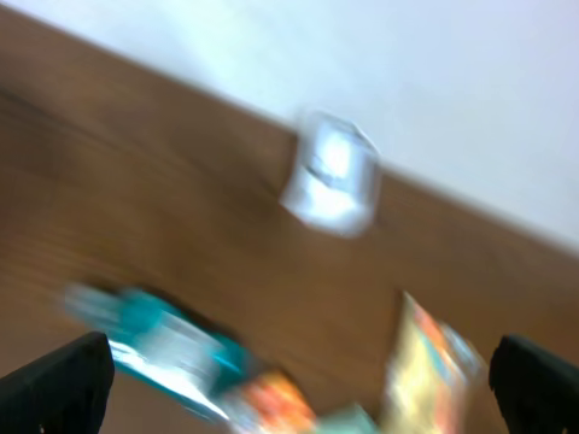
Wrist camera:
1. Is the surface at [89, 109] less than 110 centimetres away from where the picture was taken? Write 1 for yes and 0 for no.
1
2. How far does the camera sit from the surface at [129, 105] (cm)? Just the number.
50.3
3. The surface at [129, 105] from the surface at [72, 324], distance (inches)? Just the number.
10.9
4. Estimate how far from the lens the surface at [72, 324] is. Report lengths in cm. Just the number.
37.9
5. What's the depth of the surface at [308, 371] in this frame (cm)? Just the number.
45.4
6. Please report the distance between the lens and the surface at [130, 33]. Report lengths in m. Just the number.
0.504
